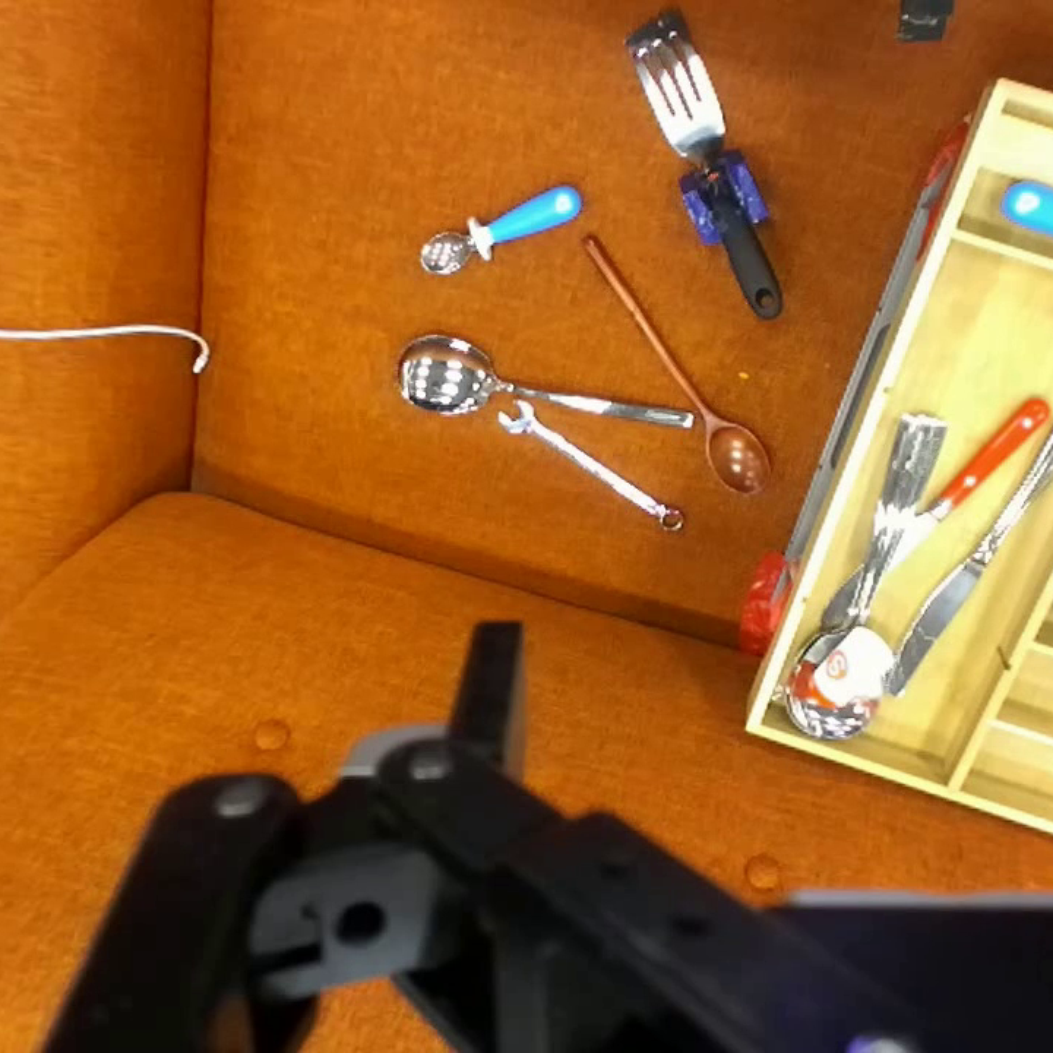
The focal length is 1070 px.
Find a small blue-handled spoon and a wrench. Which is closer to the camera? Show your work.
Small blue-handled spoon: at (549, 209), depth ≈ 77.8 cm
Wrench: at (524, 426), depth ≈ 86.2 cm
Depths: 77.8 < 86.2
Closer to the camera: small blue-handled spoon
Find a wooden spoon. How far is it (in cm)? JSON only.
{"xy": [731, 448], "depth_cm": 83.9}
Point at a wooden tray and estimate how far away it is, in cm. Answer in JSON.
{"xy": [1024, 316], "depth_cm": 67.4}
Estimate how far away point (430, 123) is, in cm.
79.1
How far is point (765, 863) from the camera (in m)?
0.73
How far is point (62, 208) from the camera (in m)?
0.75
